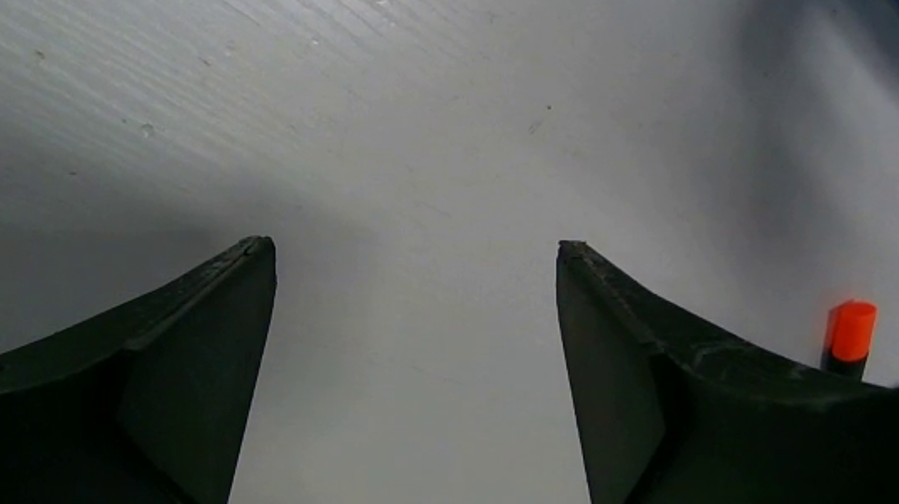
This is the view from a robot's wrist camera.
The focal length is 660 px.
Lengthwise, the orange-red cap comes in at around 3.7 cm.
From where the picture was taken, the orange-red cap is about 41.2 cm away.
